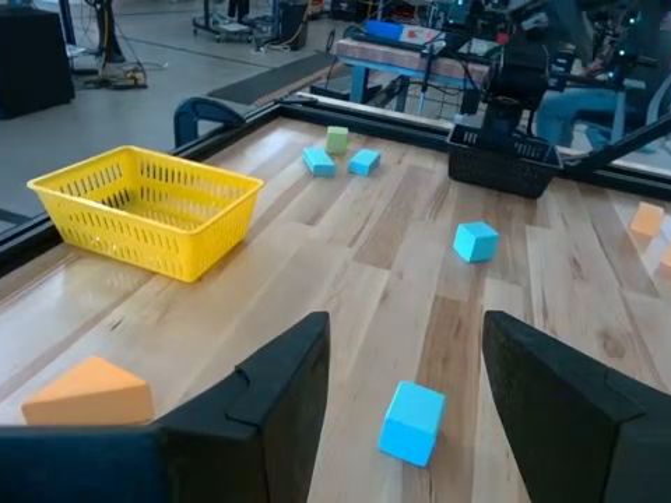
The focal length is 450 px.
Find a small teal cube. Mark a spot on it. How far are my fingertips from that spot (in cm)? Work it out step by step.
Where the fingertips would meet: pixel (413, 335), depth ≈ 11.0 cm
Small teal cube: pixel (411, 426), depth ≈ 24.9 cm
Ahead = object depth - fingertip depth = 24.9 - 11.0 = 13.9 cm
Right of the fingertips ≈ 1.2 cm
Down from the fingertips ≈ 7.5 cm
Distance = √(ahead² + right² + down²) = √(13.9² + 1.2² + 7.5²) = 15.8 cm
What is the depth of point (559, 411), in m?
0.073
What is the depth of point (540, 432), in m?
0.079
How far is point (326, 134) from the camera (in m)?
0.746
